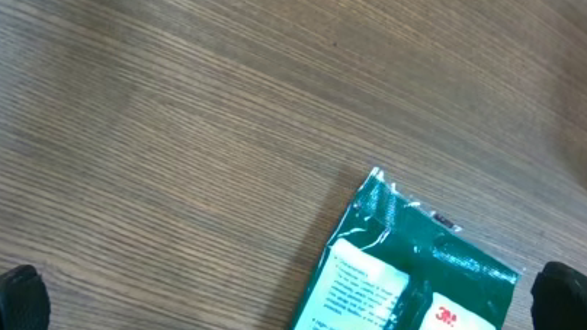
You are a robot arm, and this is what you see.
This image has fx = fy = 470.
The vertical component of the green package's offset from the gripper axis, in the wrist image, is 0.144 m down.
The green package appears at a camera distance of 0.275 m.
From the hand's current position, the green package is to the right.
